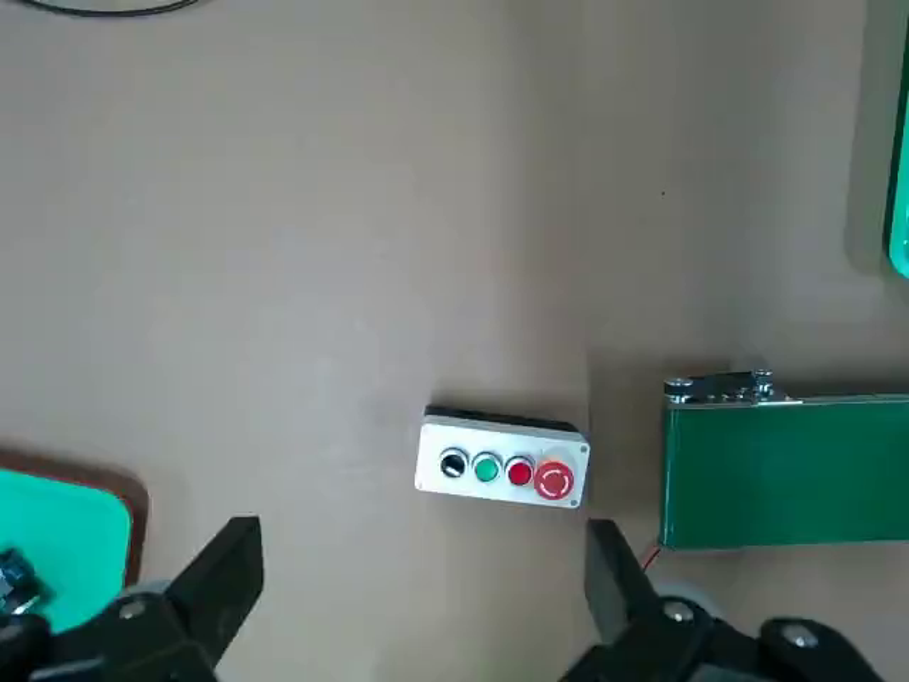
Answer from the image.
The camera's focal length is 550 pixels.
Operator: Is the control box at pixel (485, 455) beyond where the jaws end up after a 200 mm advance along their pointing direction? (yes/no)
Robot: yes
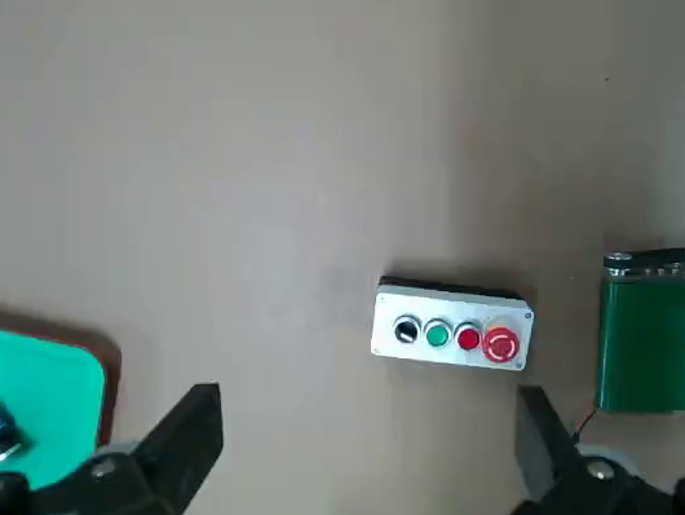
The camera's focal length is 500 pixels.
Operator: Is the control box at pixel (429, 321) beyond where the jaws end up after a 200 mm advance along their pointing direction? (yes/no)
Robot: yes
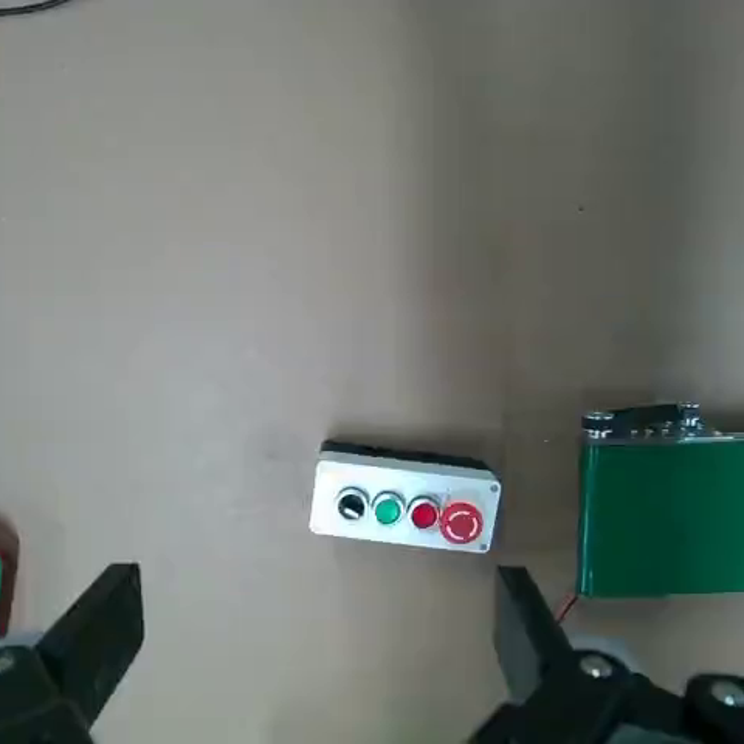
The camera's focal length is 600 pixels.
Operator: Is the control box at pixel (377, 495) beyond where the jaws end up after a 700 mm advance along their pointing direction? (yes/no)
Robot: no
